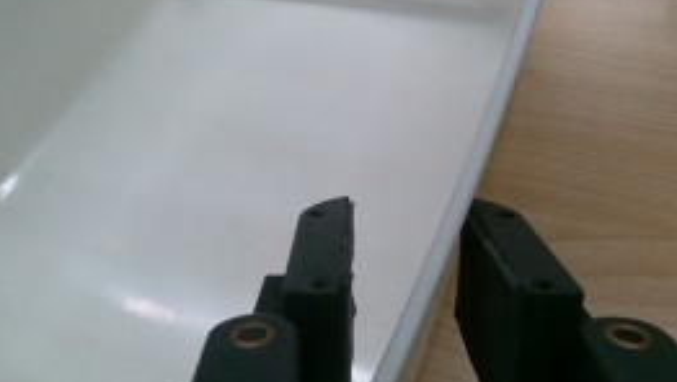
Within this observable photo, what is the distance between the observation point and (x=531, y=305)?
7.2 centimetres

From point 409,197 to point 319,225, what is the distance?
0.371 ft

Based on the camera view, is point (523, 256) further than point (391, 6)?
No

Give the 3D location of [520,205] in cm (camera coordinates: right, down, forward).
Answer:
(6.3, 0.5, 19.2)

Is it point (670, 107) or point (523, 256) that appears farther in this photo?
point (670, 107)

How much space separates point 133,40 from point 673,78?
23.9 centimetres

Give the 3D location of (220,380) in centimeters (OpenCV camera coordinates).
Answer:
(-1.3, 2.1, 6.2)

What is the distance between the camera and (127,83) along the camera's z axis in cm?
26.2

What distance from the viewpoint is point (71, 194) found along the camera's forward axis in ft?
0.740

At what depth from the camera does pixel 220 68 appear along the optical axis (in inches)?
10.25

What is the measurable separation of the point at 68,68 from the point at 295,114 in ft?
0.334

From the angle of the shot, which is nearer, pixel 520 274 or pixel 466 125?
pixel 520 274

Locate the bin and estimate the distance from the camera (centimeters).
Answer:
(6, 99), 22.7 centimeters

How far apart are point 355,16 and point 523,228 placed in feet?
0.669

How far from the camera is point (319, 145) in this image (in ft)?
0.738

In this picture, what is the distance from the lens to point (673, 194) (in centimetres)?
18.5

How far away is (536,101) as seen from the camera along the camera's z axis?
0.220m

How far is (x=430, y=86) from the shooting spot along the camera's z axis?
0.236 m
